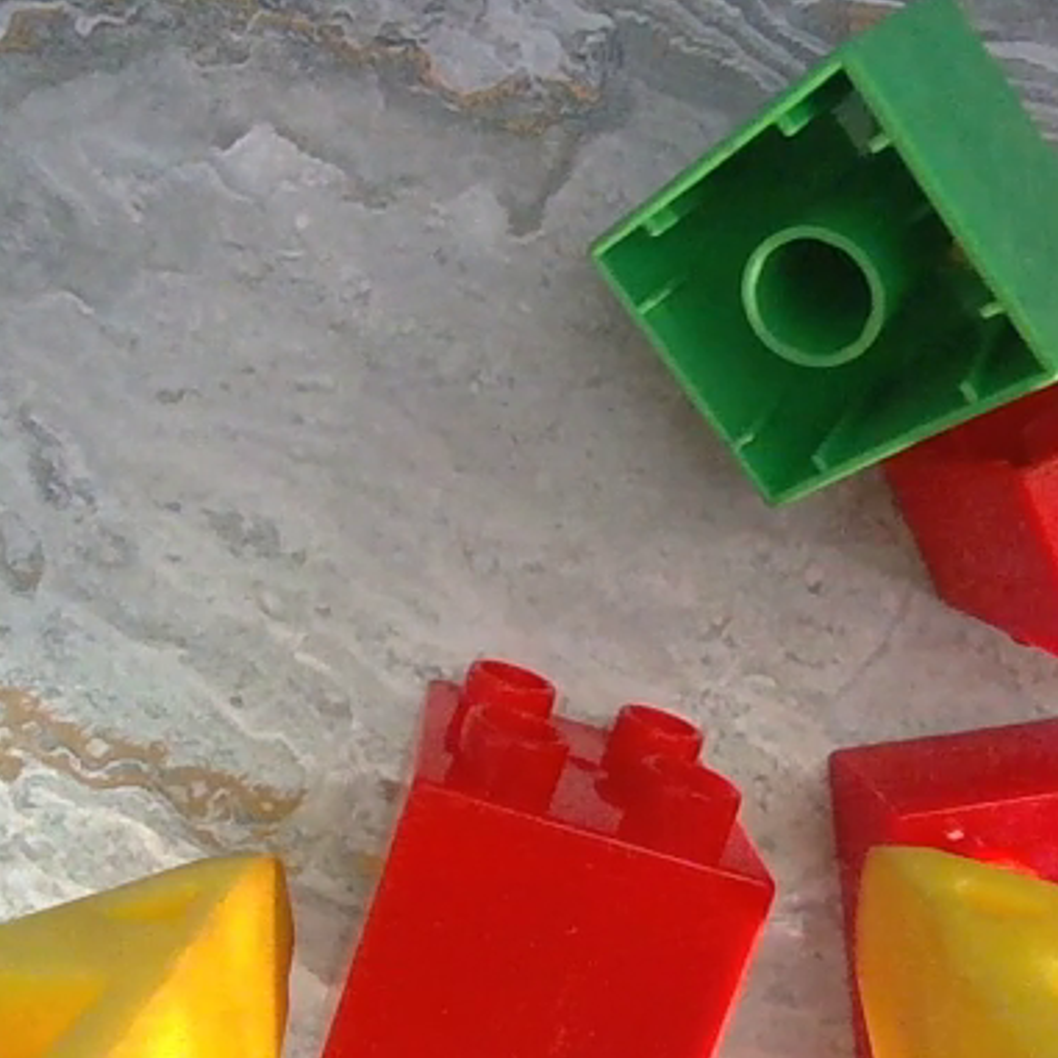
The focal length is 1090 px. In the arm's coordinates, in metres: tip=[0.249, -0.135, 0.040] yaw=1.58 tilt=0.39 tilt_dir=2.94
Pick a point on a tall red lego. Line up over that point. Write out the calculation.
Tall red lego: at (559, 951)
Going straight down, the gripper lands at: (570, 914)
Offset right in the image ≈ -0.001 m
Offset up in the image ≈ -0.003 m
Image right, in the arm's axes = (cos(yaw), sin(yaw)) = (cos(1.58), sin(1.58)) = (-0.009, 1.000)
Image up, in the arm's axes = (-sin(yaw), cos(yaw)) = (-1.000, -0.009)
Move = offset right × image right + offset up × image up = -0.001 × (-0.009, 1.000) + (-0.003) × (-1.000, -0.009) = (0.003, -0.001) m
Goal = tip + move = (0.249, -0.135) + (0.003, -0.001) = (0.252, -0.136) m
Distance to move = √(0.003² + (-0.001)²) = 0.003 m
Already lined up (within 0.02 m)? 0.003 < 0.02, so yes
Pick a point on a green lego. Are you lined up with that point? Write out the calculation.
Green lego: at (862, 251)
Going straight down, the gripper lands at: (570, 914)
Offset right in the image ≈ 0.026 m
Offset up in the image ≈ 0.056 m
Image right, in the arm's axes = (cos(yaw), sin(yaw)) = (cos(1.58), sin(1.58)) = (-0.009, 1.000)
Image up, in the arm's axes = (-sin(yaw), cos(yaw)) = (-1.000, -0.009)
Move = offset right × image right + offset up × image up = 0.026 × (-0.009, 1.000) + 0.056 × (-1.000, -0.009) = (-0.056, 0.025) m
Goal = tip + move = (0.249, -0.135) + (-0.056, 0.025) = (0.193, -0.110) m
Distance to move = √((-0.056)² + 0.025²) = 0.061 m
Lined up (within 0.02 m)? 0.061 ≥ 0.02, so no
